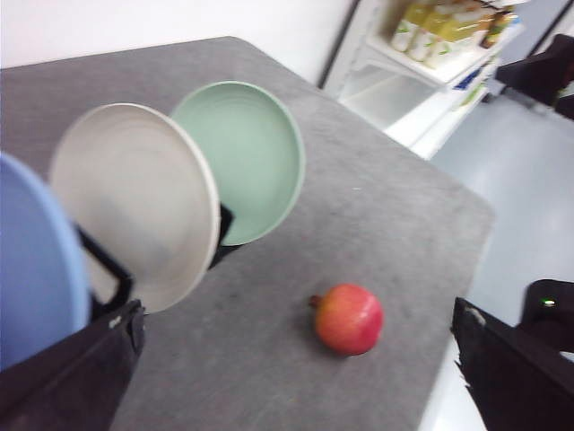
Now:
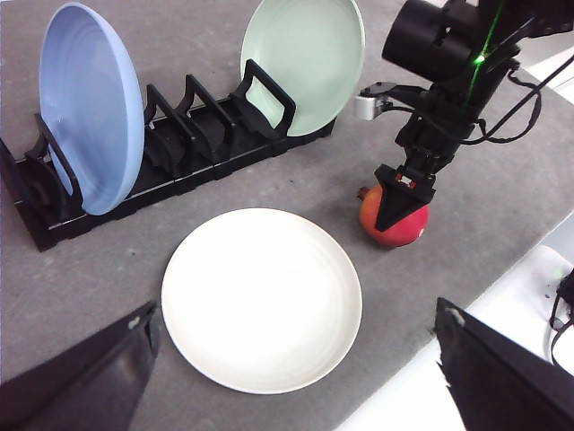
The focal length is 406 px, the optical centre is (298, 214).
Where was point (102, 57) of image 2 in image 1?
[10, 205]
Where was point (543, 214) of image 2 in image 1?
[456, 285]
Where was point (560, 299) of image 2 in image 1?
hidden
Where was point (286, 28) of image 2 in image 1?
[208, 131]
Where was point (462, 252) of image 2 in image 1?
[408, 342]
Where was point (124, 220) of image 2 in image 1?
hidden
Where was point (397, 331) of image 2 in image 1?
out of view
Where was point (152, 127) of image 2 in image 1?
hidden
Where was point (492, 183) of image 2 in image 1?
[411, 261]
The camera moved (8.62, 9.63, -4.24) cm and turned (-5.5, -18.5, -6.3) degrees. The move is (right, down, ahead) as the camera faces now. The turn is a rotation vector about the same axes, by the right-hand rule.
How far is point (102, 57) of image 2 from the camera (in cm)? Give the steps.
In image 1: (10, 205)
Lens distortion: small
With the camera's turn undone = (10, 205) rotated by (5.5, 18.5, 6.3) degrees = (177, 149)
Shift in y = 149 - 57 = 92 px
Pixels from centre = 149 - 214 = -65 px
Depth = (focal length · move down - pixels from centre · move ahead) / shift = (406 · 9.63 - (-65) · (-4.24)) / 92 = (3909.78 - 275.6) / 92 = 3634.18 / 92 = 39.5 cm
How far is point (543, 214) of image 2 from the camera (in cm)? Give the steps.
In image 1: (456, 285)
Lens distortion: small
With the camera's turn undone = (456, 285) rotated by (5.5, 18.5, 6.3) degrees = (622, 284)
Shift in x = 622 - 543 = 79 px
Pixels from centre = 622 - 298 = 324 px
Depth = (focal length · move right - pixels from centre · move ahead) / shift = (406 · 8.62 - 324 · (-4.24)) / 79 = (3499.72 - (-1373.76)) / 79 = 4873.48 / 79 = 61.7 cm
